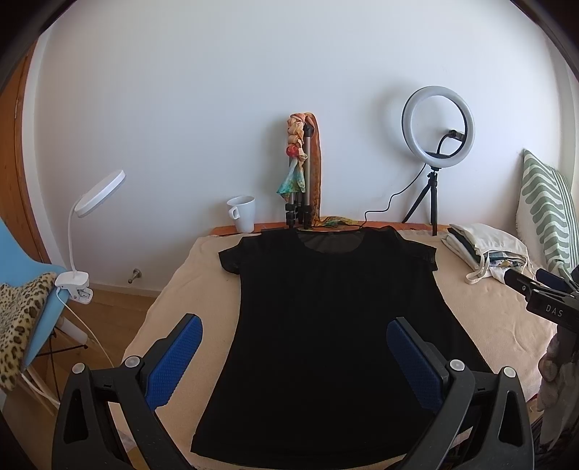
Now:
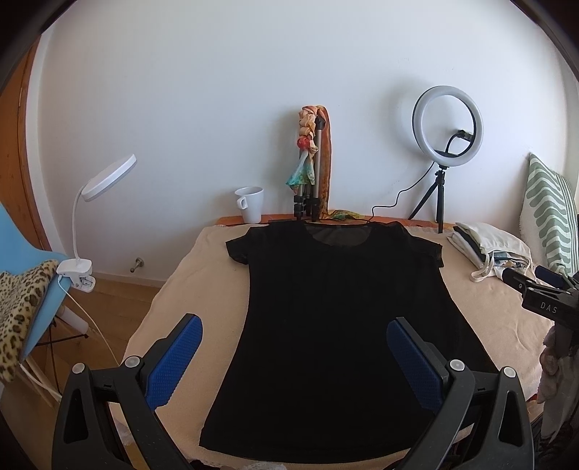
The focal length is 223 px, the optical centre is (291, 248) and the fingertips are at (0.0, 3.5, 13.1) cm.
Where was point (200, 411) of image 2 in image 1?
[193, 416]
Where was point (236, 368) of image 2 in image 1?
[229, 375]
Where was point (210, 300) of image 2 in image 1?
[204, 308]
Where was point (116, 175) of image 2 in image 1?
[107, 191]
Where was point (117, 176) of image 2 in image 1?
[108, 191]
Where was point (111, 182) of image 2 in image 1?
[102, 198]
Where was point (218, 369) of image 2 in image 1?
[210, 376]
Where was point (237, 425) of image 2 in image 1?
[228, 431]
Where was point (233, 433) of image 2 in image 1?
[225, 438]
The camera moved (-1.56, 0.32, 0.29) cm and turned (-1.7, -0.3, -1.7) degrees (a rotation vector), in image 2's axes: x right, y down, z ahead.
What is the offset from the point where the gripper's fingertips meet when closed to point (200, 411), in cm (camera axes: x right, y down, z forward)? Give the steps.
Match in image 1: (193, 416)
Lens distortion: too large to triangulate
Depth ≈ 19.1 cm
Right of the camera ≈ -10.6 cm
Down from the camera ≈ 18.9 cm
Offset = (right, down, depth) - fingertips = (-10.6, 18.9, 19.1) - (0.0, 3.5, 13.1) = (-10.6, 15.4, 6.0) cm
Would the fingertips close on that exact spot? no
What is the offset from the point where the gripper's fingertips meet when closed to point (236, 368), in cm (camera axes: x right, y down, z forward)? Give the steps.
Match in image 1: (229, 375)
Lens distortion: too large to triangulate
Depth ≈ 24.2 cm
Right of the camera ≈ -6.8 cm
Down from the camera ≈ 14.9 cm
Offset = (right, down, depth) - fingertips = (-6.8, 14.9, 24.2) - (0.0, 3.5, 13.1) = (-6.8, 11.4, 11.1) cm
Would the fingertips close on that exact spot? no
